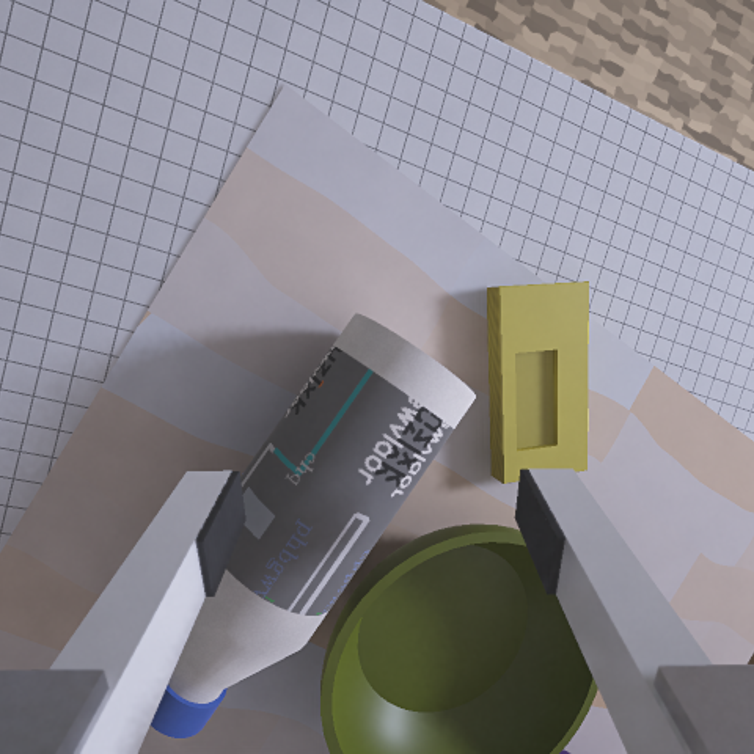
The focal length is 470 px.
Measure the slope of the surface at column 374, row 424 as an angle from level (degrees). 14
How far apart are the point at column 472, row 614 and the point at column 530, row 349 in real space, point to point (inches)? 5.3
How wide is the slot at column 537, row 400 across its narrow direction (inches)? 0.9
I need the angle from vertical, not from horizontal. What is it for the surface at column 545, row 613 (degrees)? 41
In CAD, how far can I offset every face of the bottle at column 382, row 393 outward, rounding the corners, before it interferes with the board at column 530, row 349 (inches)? 1.0
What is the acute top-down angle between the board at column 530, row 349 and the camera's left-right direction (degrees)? 86
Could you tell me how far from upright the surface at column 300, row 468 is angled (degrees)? 52
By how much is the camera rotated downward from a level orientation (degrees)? 74
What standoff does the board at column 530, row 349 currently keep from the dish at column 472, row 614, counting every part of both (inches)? 0.8
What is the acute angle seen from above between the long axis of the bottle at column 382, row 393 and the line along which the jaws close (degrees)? 54
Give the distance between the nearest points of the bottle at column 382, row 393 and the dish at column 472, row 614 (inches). 0.3
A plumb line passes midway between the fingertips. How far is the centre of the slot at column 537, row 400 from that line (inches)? 3.6
